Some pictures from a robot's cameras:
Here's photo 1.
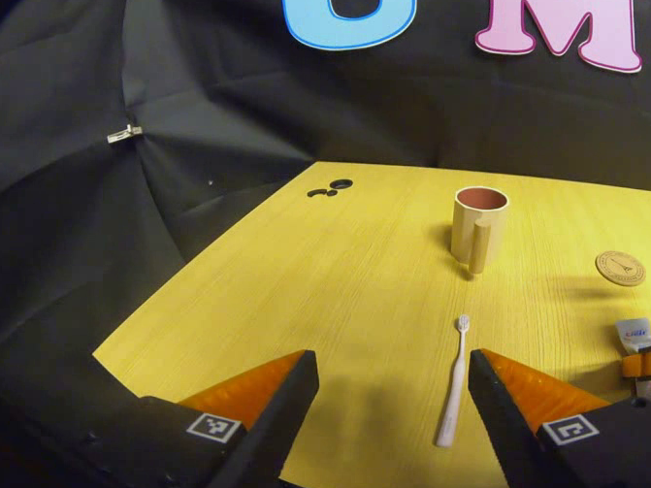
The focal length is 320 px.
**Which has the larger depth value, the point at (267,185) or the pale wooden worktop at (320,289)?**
point at (267,185)

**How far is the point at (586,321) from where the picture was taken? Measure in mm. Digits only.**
258

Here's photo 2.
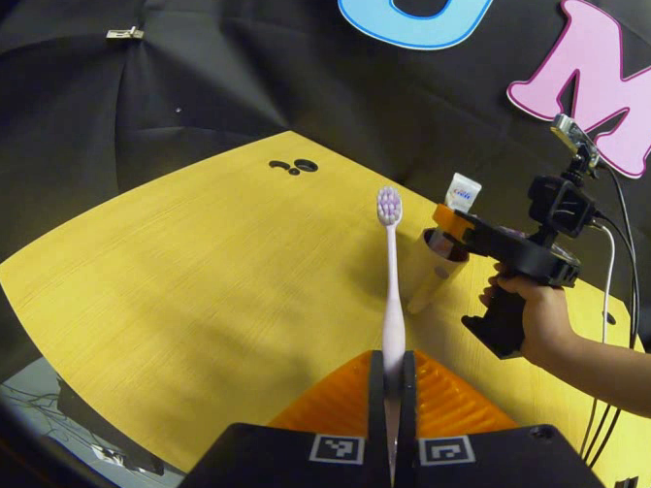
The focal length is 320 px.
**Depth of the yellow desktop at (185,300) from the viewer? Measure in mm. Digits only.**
341

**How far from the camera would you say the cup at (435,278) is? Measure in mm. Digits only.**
374

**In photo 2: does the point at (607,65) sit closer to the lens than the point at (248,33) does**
yes

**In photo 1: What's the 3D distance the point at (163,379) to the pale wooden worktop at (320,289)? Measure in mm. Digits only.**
250

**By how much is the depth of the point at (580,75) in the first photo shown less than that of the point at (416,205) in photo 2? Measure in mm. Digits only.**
308

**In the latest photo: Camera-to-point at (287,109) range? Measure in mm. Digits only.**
700

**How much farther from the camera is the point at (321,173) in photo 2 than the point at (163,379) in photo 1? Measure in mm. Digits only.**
372

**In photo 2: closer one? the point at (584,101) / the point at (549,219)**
point at (549,219)

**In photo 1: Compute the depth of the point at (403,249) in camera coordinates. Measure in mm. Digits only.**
458

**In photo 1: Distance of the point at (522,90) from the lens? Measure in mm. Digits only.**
456

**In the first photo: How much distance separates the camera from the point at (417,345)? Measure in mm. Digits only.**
303

